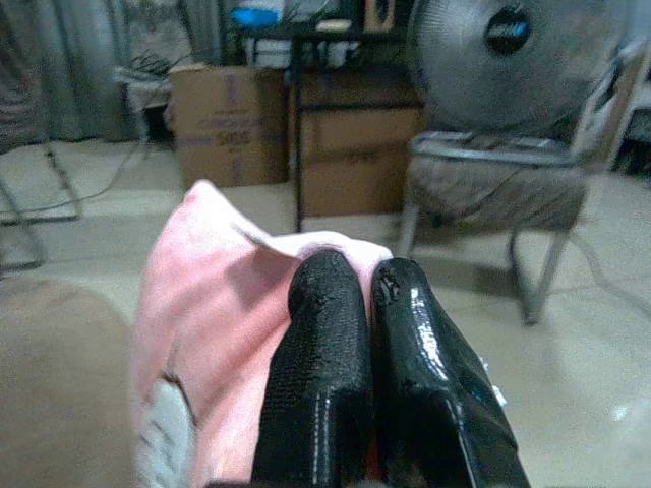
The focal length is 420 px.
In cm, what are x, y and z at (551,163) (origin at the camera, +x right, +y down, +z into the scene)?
(51.1, -18.6, 94.9)

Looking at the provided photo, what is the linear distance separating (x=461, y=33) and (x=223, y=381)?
1023mm

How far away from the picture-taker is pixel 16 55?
1.125 metres

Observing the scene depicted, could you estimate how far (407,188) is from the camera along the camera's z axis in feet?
3.295

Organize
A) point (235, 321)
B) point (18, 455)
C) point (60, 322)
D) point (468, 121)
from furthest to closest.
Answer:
point (468, 121) > point (60, 322) > point (18, 455) > point (235, 321)

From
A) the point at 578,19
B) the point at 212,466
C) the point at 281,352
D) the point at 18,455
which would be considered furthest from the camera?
the point at 578,19

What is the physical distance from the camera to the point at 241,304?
130 millimetres

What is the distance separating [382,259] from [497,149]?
3.720 feet

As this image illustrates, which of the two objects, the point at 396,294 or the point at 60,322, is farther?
the point at 60,322

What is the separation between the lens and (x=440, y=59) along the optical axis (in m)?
0.985

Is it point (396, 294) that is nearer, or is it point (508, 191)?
point (396, 294)

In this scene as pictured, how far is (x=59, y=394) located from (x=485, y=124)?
104.2cm

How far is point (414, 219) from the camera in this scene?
3.383 ft

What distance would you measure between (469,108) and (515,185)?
0.236 metres

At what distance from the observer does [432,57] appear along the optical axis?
0.997m

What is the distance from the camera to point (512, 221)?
3.118ft

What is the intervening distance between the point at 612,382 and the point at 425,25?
3.050ft

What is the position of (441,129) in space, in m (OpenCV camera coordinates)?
(0.324, -0.329, 1.191)

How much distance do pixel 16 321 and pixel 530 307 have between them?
106.8 centimetres

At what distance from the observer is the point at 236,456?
89mm

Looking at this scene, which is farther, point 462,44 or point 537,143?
point 537,143

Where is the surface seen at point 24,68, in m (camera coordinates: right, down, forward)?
(-0.859, -0.497, 1.173)

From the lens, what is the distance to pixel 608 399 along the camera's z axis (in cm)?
89.5
